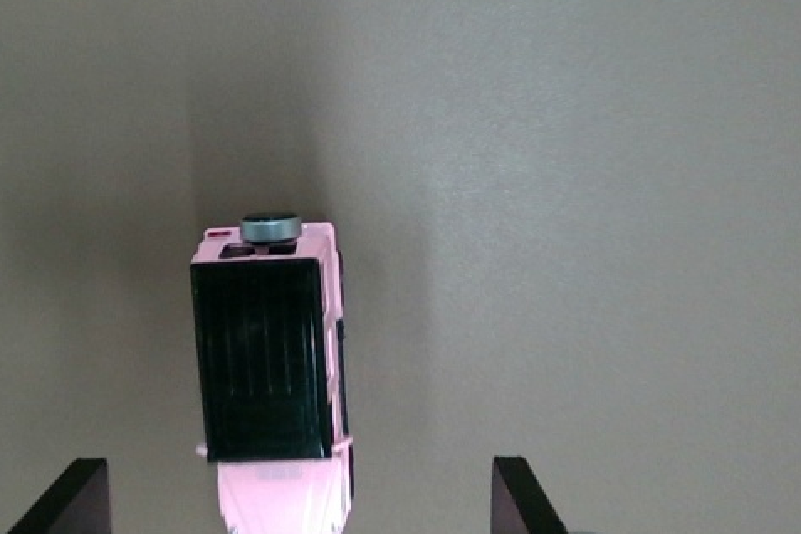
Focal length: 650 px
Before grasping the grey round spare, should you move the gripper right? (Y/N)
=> N
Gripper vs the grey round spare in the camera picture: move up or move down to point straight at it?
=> up
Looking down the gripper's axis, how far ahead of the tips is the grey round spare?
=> 0.062 m
